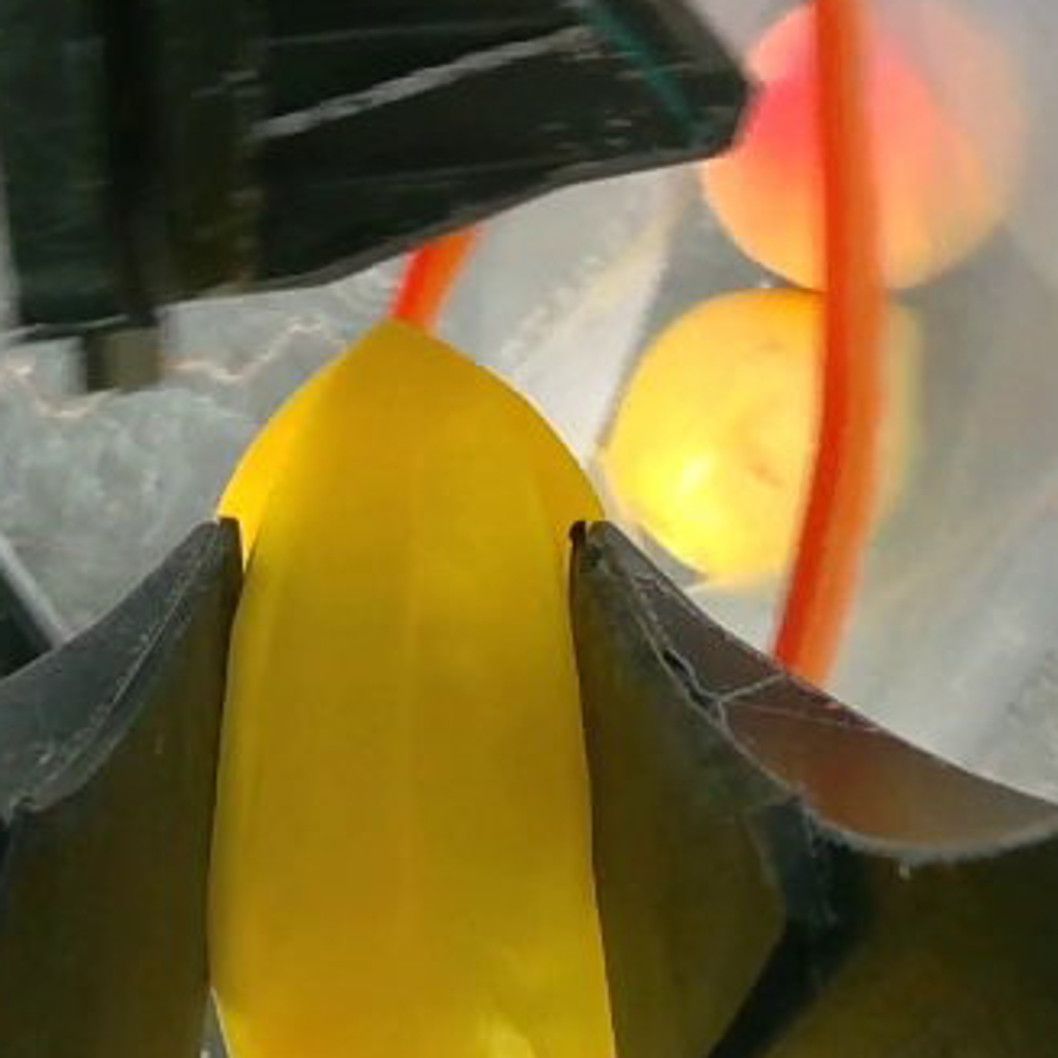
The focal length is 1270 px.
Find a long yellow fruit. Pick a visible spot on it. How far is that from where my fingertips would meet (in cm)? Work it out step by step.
Where the fingertips would meet: pixel (407, 538), depth ≈ 14.9 cm
Long yellow fruit: pixel (406, 956), depth ≈ 11.3 cm
Forward = object depth - fingertip depth = 11.3 - 14.9 = -3.6 cm
Right of the fingertips ≈ 0.0 cm
Down from the fingertips ≈ 3.3 cm
Distance = √(forward² + right² + down²) = √((-3.6)² + 0.0² + 3.3²) = 4.9 cm
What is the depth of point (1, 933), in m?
0.06
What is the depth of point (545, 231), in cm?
43.1
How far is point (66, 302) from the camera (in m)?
0.12
